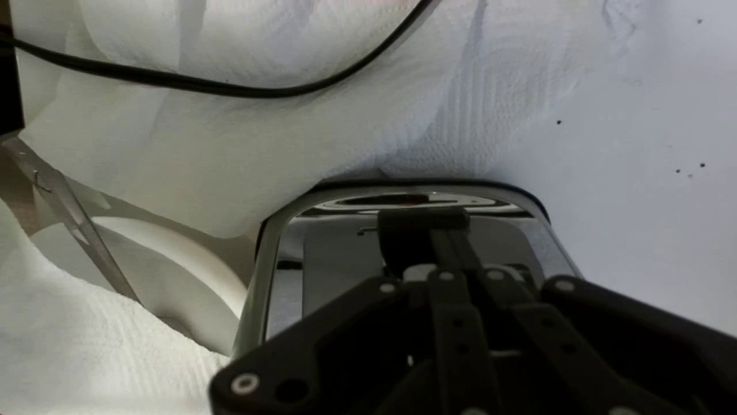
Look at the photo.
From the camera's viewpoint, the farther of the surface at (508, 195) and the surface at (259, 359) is the surface at (508, 195).
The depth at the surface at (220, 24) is 8.4in.
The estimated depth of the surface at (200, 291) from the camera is 11.3in.
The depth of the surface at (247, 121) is 9.4in.
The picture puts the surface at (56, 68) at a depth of 8.9in.
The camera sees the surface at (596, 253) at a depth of 11.4in.
